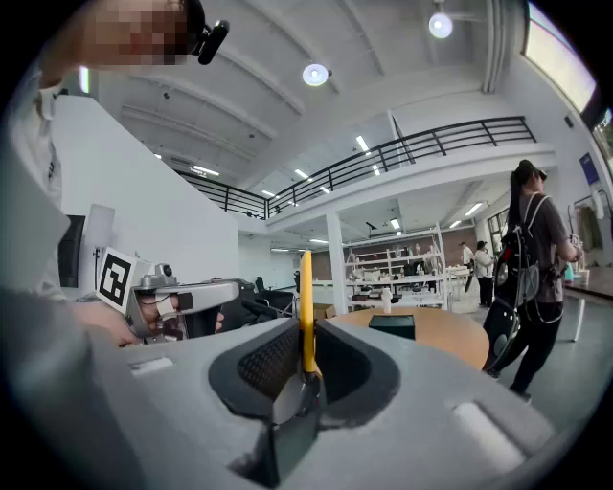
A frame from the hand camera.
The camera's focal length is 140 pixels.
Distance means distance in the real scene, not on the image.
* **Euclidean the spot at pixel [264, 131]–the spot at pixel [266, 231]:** 3.40 m
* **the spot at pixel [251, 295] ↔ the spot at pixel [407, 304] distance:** 2.64 m
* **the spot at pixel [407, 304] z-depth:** 2.26 m
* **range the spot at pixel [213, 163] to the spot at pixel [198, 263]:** 5.70 m
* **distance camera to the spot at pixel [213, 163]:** 4.99 m
